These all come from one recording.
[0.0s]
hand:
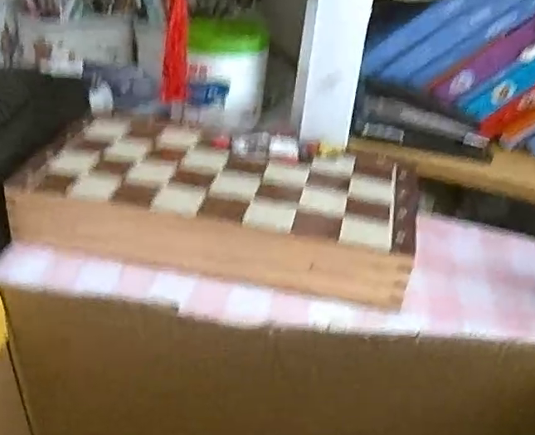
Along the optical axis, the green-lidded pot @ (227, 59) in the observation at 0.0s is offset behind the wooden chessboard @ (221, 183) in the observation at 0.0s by 130mm.
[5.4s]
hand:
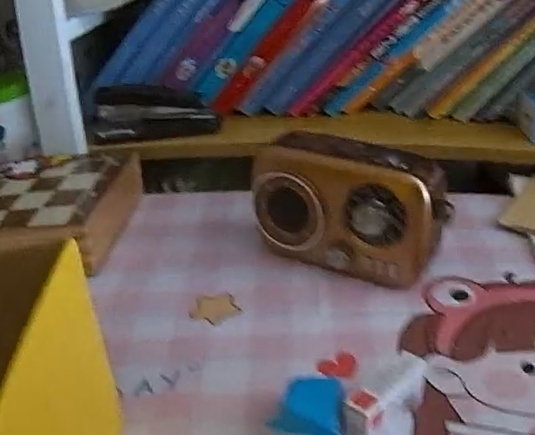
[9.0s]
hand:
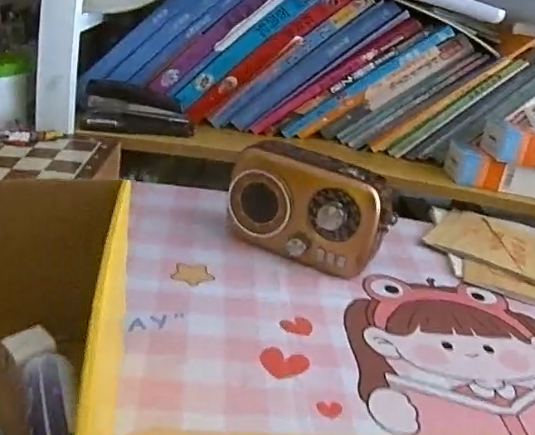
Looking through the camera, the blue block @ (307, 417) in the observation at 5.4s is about 293mm away.
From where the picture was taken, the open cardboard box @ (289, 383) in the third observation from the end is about 223mm away.
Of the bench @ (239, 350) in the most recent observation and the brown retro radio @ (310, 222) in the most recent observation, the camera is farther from the brown retro radio.
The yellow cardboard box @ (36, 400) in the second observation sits 208mm from the camera.
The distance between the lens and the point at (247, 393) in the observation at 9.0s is 376mm.
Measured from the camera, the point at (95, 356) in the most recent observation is 209mm away.
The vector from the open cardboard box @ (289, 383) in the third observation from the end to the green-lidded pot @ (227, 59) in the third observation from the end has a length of 402mm.
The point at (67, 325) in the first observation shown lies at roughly 218mm from the camera.
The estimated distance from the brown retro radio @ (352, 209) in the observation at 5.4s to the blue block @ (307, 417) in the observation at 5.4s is 163mm.
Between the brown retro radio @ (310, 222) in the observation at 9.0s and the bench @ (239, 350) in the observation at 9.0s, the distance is 148mm.
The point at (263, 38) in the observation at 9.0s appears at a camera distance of 695mm.
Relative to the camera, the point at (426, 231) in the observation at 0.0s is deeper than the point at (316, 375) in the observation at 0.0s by 277mm.
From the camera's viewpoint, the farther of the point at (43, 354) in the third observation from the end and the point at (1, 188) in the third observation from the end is the point at (1, 188) in the third observation from the end.
